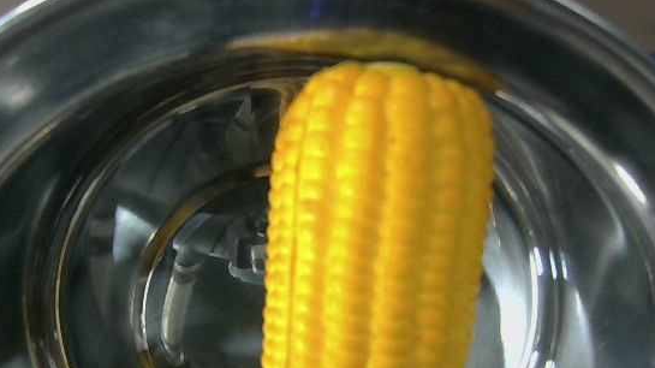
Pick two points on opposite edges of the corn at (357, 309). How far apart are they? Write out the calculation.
Actual size ≈ 4.6 cm
Edges: (266, 306), (473, 315)
Size in pixels = √((473 − 266)² + (315 − 306)²) = 207 px
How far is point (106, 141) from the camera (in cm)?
15.6
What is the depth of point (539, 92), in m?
0.122
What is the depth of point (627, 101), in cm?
11.6
